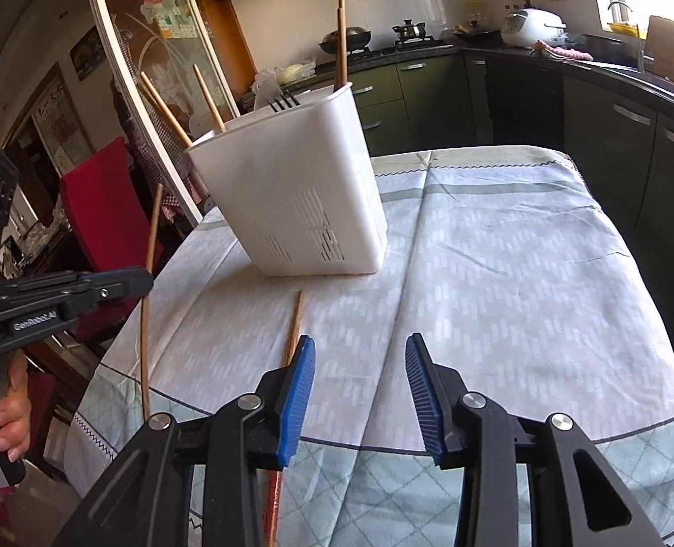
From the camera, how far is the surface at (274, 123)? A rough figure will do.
About 7 inches.
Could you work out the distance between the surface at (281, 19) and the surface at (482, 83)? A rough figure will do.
Best guess: 56 inches.
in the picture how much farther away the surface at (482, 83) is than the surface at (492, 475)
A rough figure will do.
45 inches behind.
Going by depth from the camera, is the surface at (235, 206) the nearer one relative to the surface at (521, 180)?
yes
